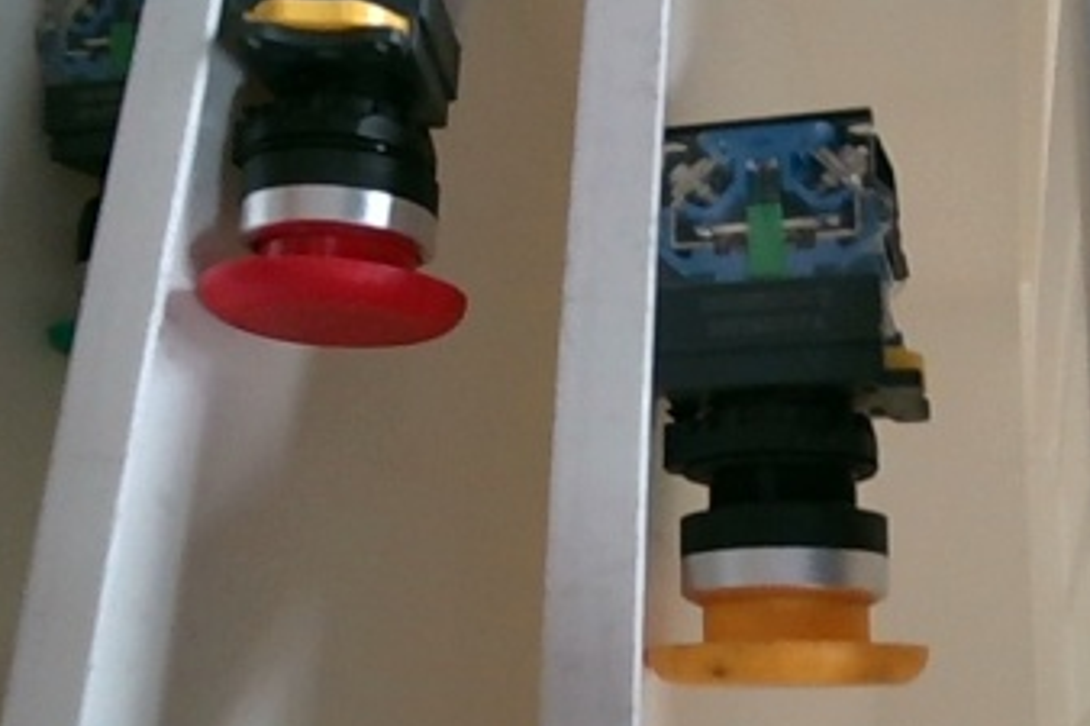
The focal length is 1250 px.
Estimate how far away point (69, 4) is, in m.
0.235
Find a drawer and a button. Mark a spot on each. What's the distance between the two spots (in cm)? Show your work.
Drawer: at (601, 556), depth ≈ 14.4 cm
Button: at (333, 101), depth ≈ 17.5 cm
Difference in the image plane ≈ 7.1 cm
Depth difference = 17.5 − 14.4 = 3.1 cm
Distance = √(difference in the image plane² + depth difference²) = √(7.1² + 3.1²) = 7.7 cm
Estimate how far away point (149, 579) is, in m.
0.162
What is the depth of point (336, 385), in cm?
19.6
